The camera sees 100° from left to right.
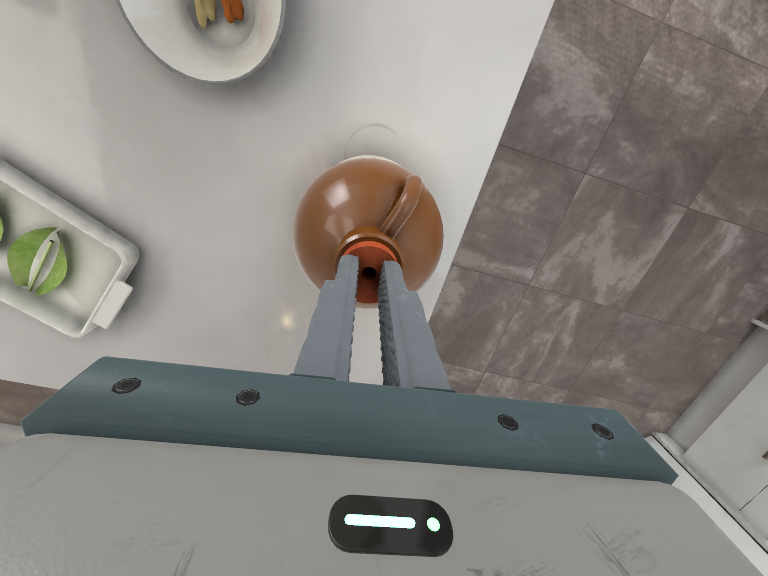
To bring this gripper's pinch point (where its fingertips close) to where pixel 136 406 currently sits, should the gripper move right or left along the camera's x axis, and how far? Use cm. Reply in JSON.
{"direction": "left", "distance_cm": 3.7}

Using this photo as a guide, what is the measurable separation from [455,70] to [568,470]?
0.380 metres

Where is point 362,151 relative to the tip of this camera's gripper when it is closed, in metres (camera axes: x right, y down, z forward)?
(-0.014, -0.147, 0.156)

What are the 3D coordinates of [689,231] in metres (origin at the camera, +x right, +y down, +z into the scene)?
(1.307, -0.242, 1.373)

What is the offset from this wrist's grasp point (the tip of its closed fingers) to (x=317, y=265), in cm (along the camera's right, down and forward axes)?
(-4.3, -1.0, 5.0)

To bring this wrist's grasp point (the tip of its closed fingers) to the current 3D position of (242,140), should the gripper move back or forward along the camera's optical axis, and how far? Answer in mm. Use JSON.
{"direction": "forward", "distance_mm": 146}

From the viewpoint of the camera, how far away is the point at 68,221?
35.2cm

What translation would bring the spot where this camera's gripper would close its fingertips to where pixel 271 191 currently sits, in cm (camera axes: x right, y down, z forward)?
(-12.2, -10.5, 16.9)

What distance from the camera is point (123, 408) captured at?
61 millimetres

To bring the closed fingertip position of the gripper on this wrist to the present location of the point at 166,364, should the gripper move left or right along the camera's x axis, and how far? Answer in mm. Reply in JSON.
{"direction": "left", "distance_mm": 39}

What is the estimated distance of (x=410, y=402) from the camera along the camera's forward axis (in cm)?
7.5

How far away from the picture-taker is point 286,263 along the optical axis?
41.3cm

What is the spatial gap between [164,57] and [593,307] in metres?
1.721

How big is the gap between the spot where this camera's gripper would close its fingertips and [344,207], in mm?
63

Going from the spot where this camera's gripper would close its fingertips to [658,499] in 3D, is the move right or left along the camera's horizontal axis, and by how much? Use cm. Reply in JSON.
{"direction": "right", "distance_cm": 6.2}

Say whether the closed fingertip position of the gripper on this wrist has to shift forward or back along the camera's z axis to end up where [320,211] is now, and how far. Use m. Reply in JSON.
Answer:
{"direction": "forward", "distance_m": 0.037}

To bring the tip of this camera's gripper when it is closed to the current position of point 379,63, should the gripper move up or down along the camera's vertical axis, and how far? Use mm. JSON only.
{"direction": "up", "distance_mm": 223}

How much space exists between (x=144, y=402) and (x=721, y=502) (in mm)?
2373

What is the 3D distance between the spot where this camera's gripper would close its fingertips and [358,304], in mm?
77

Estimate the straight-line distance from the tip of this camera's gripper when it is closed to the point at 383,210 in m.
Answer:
0.058
